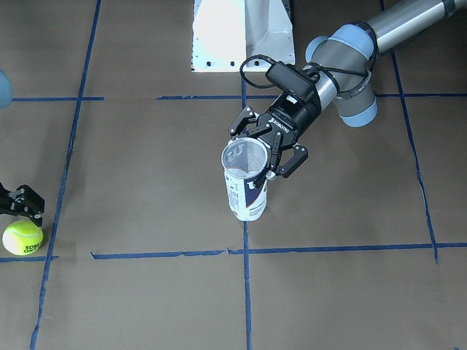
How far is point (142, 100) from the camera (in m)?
0.979
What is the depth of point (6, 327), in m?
0.754
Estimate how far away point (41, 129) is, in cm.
93.0
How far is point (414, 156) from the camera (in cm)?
95.3
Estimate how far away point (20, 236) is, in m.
0.774
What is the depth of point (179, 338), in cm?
75.9
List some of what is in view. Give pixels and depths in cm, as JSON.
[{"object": "clear tennis ball can", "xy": [244, 159], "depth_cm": 73.9}, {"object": "white pedestal column with base", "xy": [230, 28], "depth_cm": 100.4}]
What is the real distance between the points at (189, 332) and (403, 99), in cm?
74.8
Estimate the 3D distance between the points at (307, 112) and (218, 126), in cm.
34.0
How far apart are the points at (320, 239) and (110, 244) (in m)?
0.437
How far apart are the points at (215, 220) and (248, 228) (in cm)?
7.1
